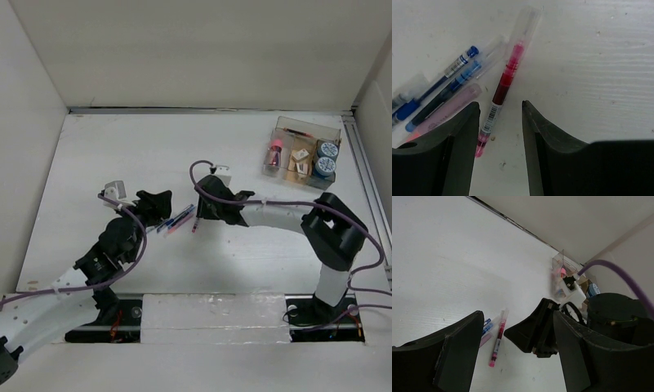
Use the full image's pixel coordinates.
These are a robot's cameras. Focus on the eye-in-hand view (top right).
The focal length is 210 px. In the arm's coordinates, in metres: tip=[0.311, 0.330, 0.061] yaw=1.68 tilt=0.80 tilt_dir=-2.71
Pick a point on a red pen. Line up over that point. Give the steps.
Red pen: at (506, 82)
Where the gripper would land: (512, 97)
Gap right in the picture ≈ -0.004 m
Gap up in the picture ≈ 0.013 m
Picture right, in the arm's axes = (cos(yaw), sin(yaw)) = (cos(1.68), sin(1.68)) = (-0.109, 0.994)
Picture up, in the arm's axes = (-sin(yaw), cos(yaw)) = (-0.994, -0.109)
Move = gap right × picture right + gap up × picture up = -0.004 × (-0.109, 0.994) + 0.013 × (-0.994, -0.109) = (-0.012, -0.005) m
Target = tip + move = (0.311, 0.330) + (-0.012, -0.005) = (0.299, 0.325) m
Distance to move = √((-0.012)² + (-0.005)²) = 0.013 m
Lined up to begin with (within 0.02 m)? 0.013 < 0.02, so yes
